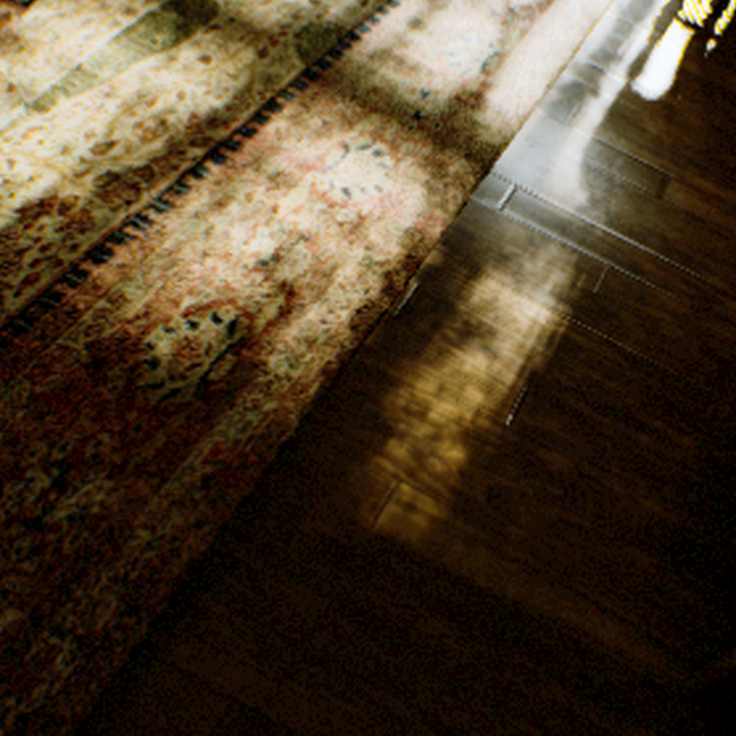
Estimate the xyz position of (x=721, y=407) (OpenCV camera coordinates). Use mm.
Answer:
(1099, 125, 2486)

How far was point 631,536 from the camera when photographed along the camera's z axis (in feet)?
7.23

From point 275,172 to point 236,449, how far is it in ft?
3.25

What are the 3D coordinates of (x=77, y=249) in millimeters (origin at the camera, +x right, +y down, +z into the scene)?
(-764, -332, 2469)

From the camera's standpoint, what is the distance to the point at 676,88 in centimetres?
344

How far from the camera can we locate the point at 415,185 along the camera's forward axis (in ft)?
9.15

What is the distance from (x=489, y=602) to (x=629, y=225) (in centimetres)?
150

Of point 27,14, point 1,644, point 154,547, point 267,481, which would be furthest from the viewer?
point 27,14

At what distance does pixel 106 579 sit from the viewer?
1.97 meters

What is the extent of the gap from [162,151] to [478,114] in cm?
112

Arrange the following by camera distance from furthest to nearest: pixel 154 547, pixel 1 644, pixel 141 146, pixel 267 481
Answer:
pixel 141 146, pixel 267 481, pixel 154 547, pixel 1 644

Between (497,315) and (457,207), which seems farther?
(457,207)

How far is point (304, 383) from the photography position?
2302 millimetres

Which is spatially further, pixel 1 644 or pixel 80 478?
pixel 80 478

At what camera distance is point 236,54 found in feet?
9.97

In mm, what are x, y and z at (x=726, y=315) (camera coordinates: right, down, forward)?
(1225, -179, 2711)

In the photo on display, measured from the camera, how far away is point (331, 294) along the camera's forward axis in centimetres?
249

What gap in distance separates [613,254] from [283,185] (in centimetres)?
112

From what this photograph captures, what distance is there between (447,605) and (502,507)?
11.8 inches

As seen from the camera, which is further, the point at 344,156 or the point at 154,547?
the point at 344,156

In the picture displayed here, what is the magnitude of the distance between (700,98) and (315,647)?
2.78m

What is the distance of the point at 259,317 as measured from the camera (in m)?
2.41

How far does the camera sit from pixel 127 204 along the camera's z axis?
257cm
